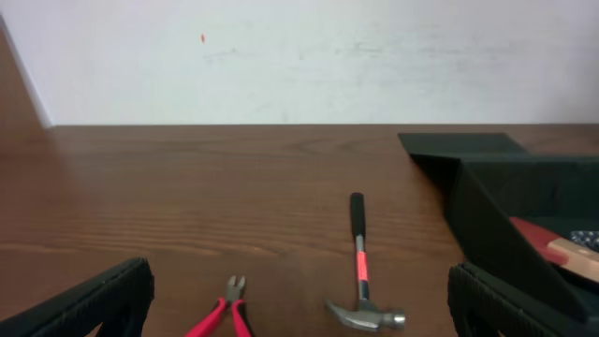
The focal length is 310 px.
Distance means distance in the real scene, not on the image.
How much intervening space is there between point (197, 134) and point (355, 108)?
31.1 centimetres

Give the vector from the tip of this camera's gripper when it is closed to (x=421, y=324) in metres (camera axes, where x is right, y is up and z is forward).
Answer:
(0.101, -0.095, 0.156)

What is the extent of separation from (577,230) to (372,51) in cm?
37.8

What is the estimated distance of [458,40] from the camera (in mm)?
505

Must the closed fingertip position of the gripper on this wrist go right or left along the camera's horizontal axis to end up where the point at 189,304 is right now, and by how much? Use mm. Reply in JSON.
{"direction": "left", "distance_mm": 100}

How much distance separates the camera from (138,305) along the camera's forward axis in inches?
3.48

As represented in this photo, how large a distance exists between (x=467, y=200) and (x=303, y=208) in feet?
0.61

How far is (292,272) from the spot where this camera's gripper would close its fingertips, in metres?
0.22

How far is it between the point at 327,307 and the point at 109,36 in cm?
58.5

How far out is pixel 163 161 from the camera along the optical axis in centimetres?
50.4

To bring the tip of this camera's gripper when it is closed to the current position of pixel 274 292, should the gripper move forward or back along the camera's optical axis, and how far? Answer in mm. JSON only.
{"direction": "forward", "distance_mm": 187}

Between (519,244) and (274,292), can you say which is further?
(274,292)

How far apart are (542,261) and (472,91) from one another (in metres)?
0.43

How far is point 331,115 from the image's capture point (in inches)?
23.29

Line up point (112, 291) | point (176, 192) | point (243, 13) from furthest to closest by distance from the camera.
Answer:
point (243, 13) → point (176, 192) → point (112, 291)

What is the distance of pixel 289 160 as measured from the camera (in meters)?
0.49

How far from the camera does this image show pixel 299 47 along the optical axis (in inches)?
20.82

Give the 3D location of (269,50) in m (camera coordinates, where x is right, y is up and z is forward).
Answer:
(-0.057, 0.210, 0.534)

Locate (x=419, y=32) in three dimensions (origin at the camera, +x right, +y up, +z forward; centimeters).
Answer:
(19.7, 22.8, 50.2)

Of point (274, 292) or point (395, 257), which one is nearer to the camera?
point (274, 292)

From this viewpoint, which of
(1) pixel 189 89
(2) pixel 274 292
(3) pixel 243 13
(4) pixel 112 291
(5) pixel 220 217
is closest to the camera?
(4) pixel 112 291

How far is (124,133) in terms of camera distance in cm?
60.9

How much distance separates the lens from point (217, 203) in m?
0.40

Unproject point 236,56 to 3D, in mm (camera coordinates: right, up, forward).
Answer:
(-117, 202, 545)

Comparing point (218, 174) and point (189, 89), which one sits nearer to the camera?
point (218, 174)

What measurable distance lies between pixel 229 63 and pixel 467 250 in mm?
475

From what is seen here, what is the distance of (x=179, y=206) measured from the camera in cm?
39.8
